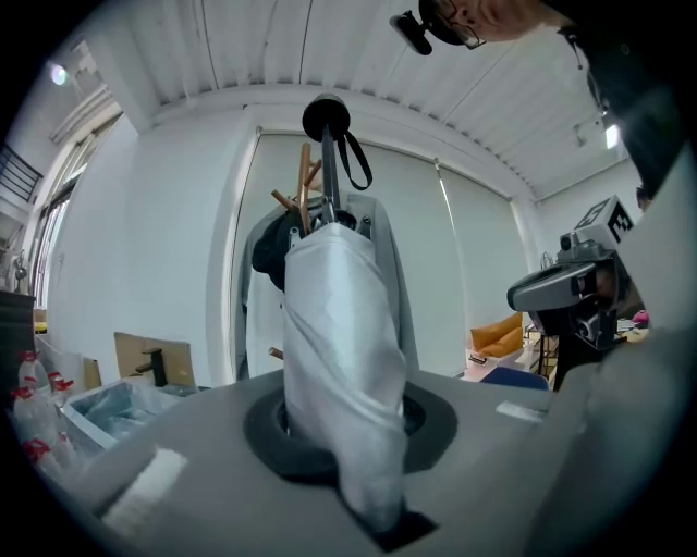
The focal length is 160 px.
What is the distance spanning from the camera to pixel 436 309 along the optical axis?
116.7 cm

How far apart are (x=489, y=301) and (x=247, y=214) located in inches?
88.95

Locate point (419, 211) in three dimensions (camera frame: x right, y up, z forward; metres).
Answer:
(0.612, 0.567, 1.286)

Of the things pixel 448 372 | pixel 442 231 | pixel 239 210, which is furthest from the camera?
pixel 442 231

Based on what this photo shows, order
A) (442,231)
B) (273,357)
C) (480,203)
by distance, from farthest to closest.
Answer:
1. (480,203)
2. (442,231)
3. (273,357)

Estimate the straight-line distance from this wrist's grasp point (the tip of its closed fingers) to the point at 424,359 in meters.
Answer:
1.231

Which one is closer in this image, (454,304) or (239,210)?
(239,210)

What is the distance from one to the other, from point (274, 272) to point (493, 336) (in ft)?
5.144

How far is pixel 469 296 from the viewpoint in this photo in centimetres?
131.1

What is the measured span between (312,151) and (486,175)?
2.292m

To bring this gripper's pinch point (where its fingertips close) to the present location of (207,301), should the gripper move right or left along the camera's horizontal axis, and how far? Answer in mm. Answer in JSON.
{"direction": "left", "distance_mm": 644}

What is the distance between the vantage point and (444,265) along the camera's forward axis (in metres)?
1.267

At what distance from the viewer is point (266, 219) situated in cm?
48.8

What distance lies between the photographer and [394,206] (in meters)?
1.216

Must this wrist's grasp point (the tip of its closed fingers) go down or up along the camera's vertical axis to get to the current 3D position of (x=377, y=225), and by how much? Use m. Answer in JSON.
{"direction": "up", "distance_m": 0.180}

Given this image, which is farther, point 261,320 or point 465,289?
point 465,289

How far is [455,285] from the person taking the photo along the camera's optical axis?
1.273 metres

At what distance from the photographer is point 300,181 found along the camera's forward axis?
45.1cm

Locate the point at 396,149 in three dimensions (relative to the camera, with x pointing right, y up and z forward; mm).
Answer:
(470, 1242, 1317)

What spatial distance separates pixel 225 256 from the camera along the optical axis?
0.780m

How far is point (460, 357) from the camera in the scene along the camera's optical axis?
117.8 cm

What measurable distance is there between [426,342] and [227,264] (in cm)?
139.2

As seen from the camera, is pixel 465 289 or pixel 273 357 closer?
pixel 273 357

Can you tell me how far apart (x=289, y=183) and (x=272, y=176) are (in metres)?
0.136

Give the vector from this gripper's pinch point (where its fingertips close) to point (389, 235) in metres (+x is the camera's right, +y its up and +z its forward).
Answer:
(0.091, 0.155, 0.272)

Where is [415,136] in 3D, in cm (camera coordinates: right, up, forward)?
(66.3, 139.8, 125.8)

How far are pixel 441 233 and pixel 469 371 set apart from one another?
4.186 ft
